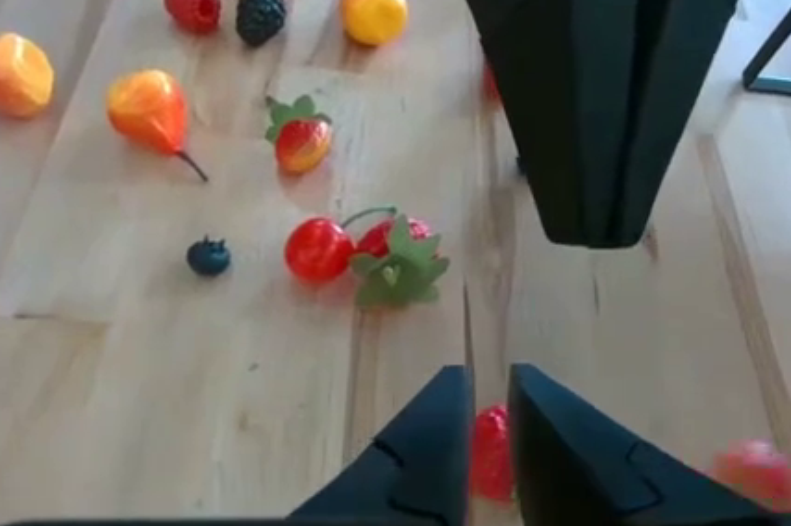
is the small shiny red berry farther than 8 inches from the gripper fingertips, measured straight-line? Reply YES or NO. NO
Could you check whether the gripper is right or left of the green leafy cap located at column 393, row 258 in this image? right
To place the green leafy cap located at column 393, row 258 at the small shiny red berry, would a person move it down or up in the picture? down
